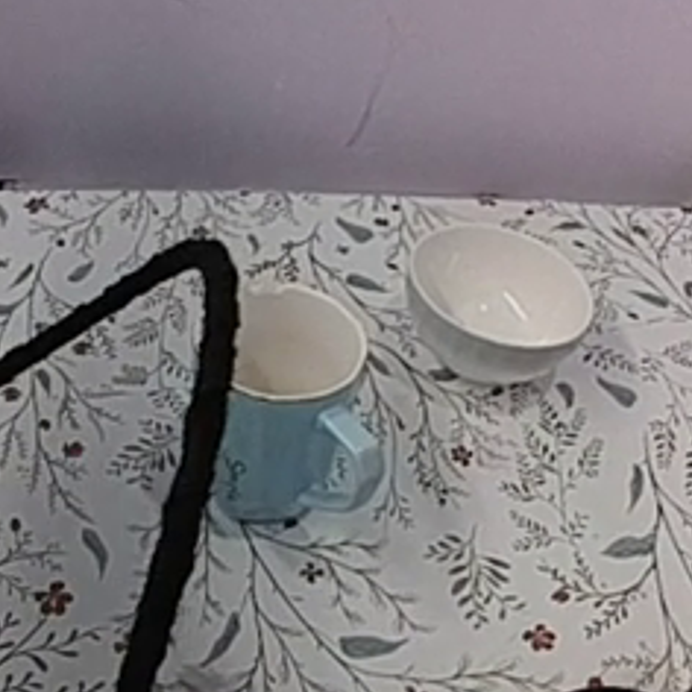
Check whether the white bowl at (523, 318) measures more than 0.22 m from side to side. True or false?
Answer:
False.
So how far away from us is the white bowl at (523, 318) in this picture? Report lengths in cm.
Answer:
Depth: 61.6 cm.
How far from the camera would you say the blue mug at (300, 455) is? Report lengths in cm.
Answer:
Roughly 47.1 cm.
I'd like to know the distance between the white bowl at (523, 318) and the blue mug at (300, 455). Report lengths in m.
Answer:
Around 0.205 m, point to point.
